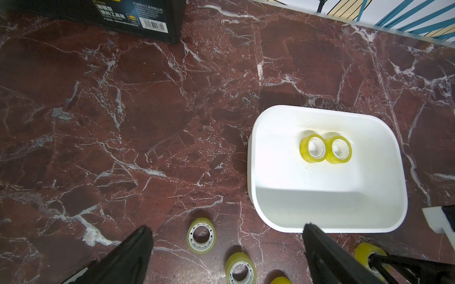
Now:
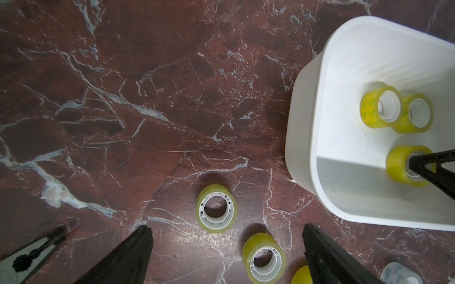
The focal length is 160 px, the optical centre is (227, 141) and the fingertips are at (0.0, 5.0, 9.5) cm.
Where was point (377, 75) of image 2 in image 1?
[306, 127]
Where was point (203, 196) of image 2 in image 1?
[191, 227]
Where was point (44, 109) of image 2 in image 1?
[88, 179]
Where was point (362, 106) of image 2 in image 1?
[300, 148]
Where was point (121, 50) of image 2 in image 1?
[135, 136]
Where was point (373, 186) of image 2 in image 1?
[316, 206]
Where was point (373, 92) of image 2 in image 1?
[305, 139]
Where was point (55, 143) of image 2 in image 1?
[93, 200]
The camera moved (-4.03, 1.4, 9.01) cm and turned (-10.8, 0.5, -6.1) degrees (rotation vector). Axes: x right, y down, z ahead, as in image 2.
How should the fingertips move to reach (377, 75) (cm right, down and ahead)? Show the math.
In image 1: (306, 127)
Lens distortion: small
Without the rotation = (306, 127) rotated by (10.8, -0.5, 6.1) degrees = (309, 105)
Parallax in x = 309 - 377 = -68 px
Pixels from centre = 309 - 227 = 82 px
Depth = (focal length * move right - pixels from centre * move ahead) / parallax = (160 * (-4.03) - 82 * 9.01) / (-68) = (-644.8 - 738.82) / (-68) = -1383.62 / (-68) = 20.3 cm
Right of the camera: about 19.2 cm
Down from the camera: about -7.8 cm
Offset = (right, down, depth) - fingertips = (19.2, -7.8, 20.3) - (0.0, 5.0, 9.5) = (19.2, -12.8, 10.8) cm
Would closing now pinch that exact spot? no
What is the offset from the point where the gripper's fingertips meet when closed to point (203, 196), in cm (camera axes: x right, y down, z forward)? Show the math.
In image 1: (191, 227)
Lens distortion: small
Without the rotation = (191, 227) rotated by (10.8, -0.5, 6.1) degrees = (186, 188)
Parallax in x = 186 - 203 = -17 px
Pixels from centre = 186 - 227 = -41 px
Depth = (focal length * move right - pixels from centre * move ahead) / parallax = (160 * (-4.03) - (-41) * 9.01) / (-17) = (-644.8 - (-369.41)) / (-17) = -275.39 / (-17) = 16.2 cm
Right of the camera: about -2.4 cm
Down from the camera: about 5.3 cm
Offset = (right, down, depth) - fingertips = (-2.4, 5.3, 16.2) - (0.0, 5.0, 9.5) = (-2.4, 0.3, 6.7) cm
Would closing now pinch that exact spot? no
